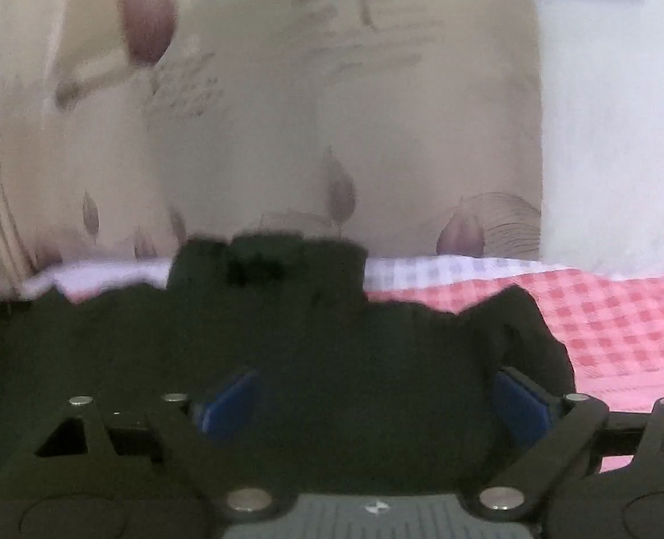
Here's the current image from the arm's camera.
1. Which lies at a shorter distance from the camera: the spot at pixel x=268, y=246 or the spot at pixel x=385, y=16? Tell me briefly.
That's the spot at pixel x=385, y=16.
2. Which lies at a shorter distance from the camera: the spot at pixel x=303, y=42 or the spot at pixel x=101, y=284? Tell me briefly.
That's the spot at pixel x=303, y=42.
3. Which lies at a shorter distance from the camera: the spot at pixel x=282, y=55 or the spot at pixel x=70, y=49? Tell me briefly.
That's the spot at pixel x=282, y=55.
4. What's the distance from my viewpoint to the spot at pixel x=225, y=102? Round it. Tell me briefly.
48 cm or so.
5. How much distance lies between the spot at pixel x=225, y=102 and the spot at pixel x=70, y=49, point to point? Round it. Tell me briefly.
approx 35 cm
